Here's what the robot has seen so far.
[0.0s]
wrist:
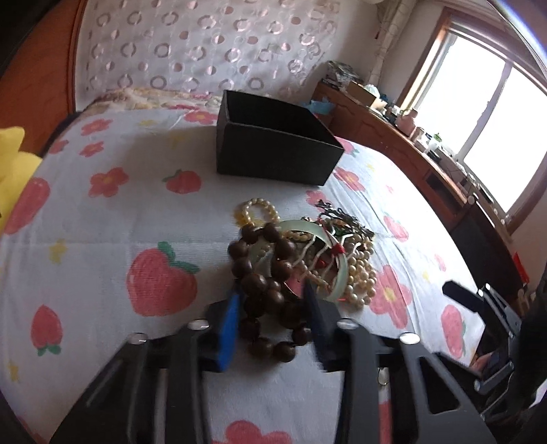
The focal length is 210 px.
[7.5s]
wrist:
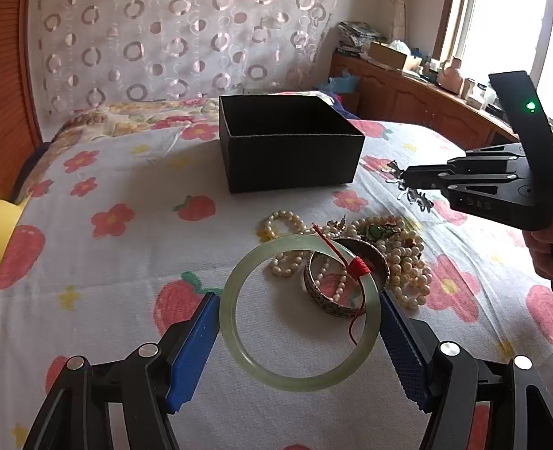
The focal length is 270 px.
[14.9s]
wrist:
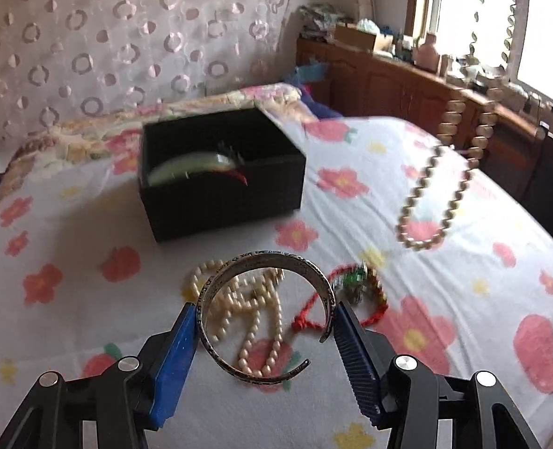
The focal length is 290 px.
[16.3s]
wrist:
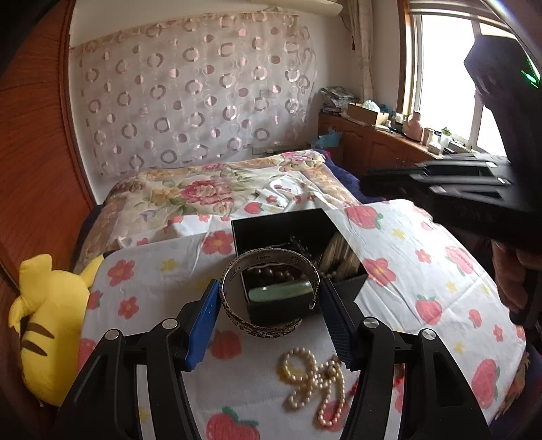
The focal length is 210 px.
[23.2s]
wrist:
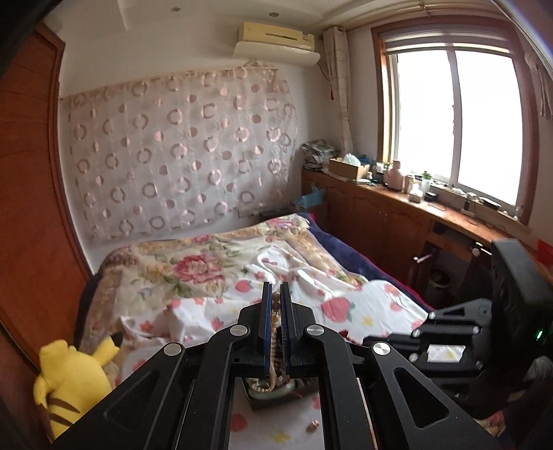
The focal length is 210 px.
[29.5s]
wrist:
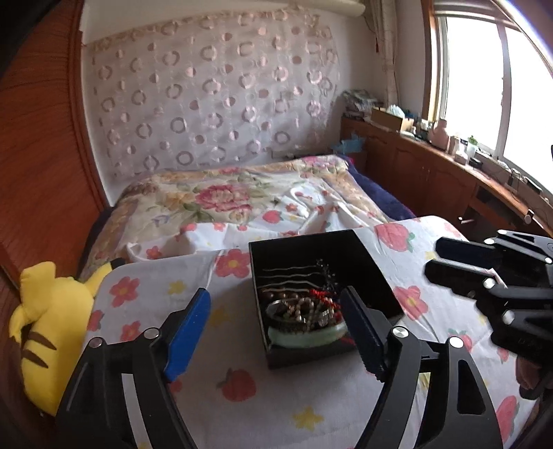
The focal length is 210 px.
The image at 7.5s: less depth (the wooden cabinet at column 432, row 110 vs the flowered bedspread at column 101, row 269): flowered bedspread
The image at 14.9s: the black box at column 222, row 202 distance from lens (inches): 8.4
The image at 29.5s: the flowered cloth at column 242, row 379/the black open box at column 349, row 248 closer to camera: flowered cloth
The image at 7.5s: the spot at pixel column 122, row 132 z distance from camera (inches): 35.4
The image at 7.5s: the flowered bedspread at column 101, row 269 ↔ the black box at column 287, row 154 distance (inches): 7.0
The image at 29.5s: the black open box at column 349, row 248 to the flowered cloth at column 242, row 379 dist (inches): 7.5
